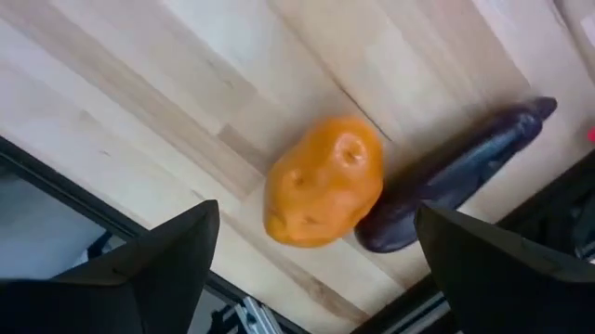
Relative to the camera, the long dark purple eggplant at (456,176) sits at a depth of 20.1 cm.
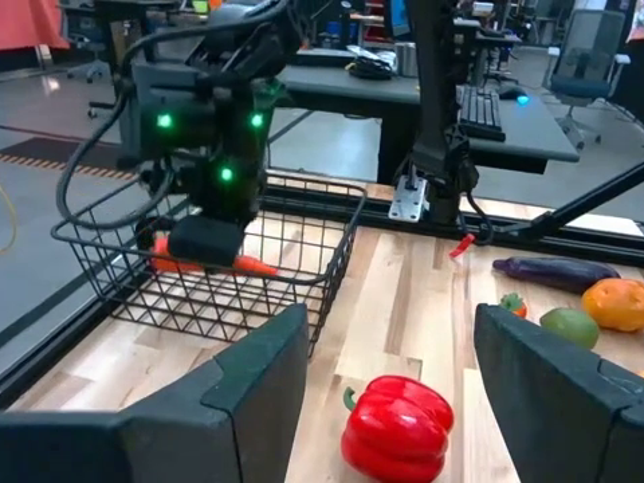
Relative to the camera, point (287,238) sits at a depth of 67.9 cm.
